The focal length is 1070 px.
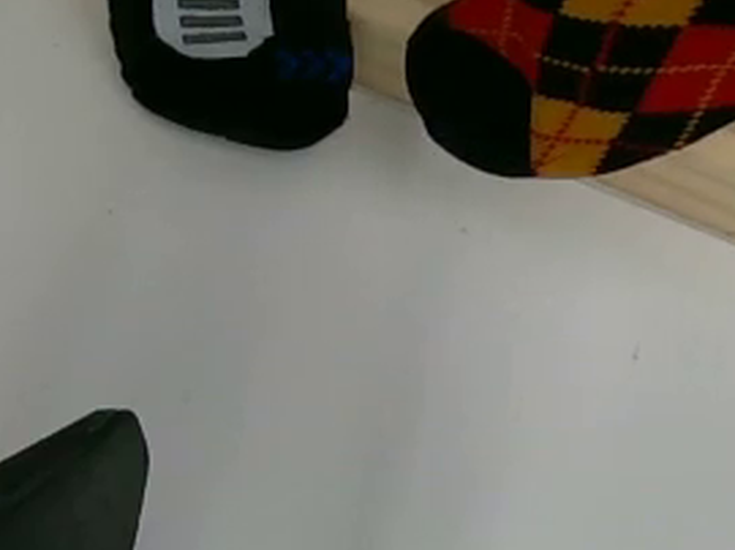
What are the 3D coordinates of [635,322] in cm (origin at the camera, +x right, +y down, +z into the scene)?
(11.0, 2.0, 43.0)

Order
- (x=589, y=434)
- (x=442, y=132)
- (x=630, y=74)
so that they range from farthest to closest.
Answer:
1. (x=589, y=434)
2. (x=442, y=132)
3. (x=630, y=74)

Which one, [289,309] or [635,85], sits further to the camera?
[289,309]

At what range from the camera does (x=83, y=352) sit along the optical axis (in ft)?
1.267

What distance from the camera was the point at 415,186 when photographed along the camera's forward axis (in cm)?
43.0

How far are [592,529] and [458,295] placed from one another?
10.4 cm

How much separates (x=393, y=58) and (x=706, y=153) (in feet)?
0.417

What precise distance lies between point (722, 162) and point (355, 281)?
15.0 cm

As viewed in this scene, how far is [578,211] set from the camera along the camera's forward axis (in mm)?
441

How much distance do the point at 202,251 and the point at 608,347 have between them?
0.164 meters

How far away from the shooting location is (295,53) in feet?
1.266

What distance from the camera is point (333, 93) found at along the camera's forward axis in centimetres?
39.8

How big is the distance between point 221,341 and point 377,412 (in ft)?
0.207

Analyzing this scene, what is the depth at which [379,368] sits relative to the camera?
404mm

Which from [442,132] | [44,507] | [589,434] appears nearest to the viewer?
[44,507]

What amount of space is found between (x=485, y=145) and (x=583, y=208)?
0.414 ft

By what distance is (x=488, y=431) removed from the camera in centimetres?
40.4

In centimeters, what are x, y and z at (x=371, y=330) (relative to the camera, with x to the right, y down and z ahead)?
(0.2, 2.1, 40.8)

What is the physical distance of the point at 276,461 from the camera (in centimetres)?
38.6

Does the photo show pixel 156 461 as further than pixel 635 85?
Yes

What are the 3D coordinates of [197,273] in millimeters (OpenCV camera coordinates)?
(-63, 0, 403)

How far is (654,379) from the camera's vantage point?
0.423m

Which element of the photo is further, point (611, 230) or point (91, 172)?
point (611, 230)
